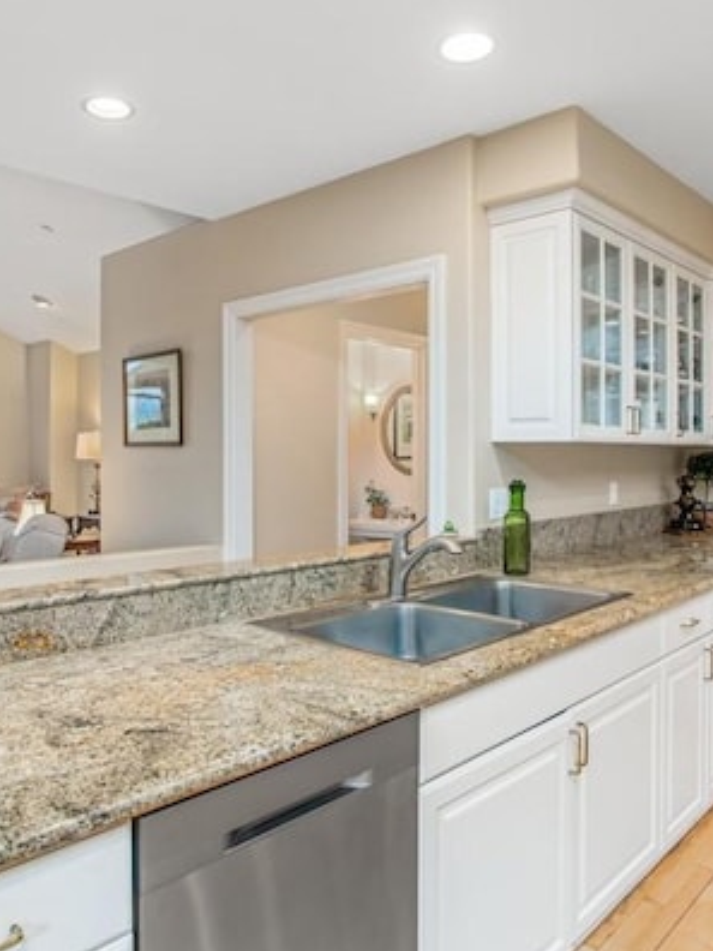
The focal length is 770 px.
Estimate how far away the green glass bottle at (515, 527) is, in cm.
273.6
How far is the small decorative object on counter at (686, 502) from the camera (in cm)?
405.1
